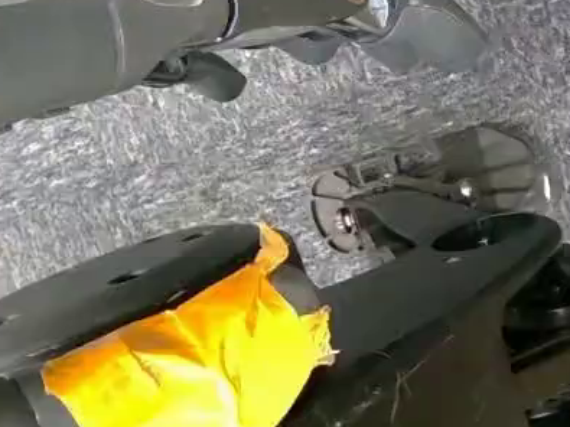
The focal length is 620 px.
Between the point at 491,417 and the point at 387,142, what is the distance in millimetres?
441

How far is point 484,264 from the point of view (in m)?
0.22

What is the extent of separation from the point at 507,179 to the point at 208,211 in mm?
327

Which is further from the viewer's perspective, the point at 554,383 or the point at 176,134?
the point at 176,134

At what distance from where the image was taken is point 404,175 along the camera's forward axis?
23.40 inches

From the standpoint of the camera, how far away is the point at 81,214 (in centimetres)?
78.0

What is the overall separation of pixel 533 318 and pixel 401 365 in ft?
0.28

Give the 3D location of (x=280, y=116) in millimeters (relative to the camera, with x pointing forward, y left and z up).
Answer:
(640, 3, 100)

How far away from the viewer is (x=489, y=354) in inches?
7.41

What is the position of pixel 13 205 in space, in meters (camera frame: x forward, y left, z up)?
(0.817, 0.347, 0.010)

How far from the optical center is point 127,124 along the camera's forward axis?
717mm

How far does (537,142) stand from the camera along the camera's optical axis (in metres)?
0.55

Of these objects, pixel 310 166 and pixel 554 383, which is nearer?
pixel 554 383

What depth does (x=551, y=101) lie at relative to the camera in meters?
0.54

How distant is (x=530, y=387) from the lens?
0.20m

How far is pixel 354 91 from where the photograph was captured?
0.60 meters

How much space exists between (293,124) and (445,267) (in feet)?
1.41

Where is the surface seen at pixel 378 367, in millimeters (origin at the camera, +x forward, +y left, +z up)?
(160, -25, -40)

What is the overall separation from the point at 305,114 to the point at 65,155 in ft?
1.04

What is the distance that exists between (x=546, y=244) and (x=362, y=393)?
0.11 meters
